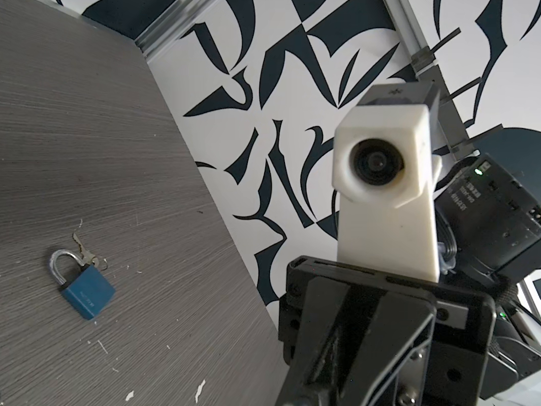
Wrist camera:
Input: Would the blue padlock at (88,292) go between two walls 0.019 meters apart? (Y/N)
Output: N
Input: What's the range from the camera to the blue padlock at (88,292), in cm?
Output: The depth is 35.3 centimeters.
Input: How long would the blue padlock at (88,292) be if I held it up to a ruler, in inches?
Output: I'd put the blue padlock at (88,292) at 2.9 inches.
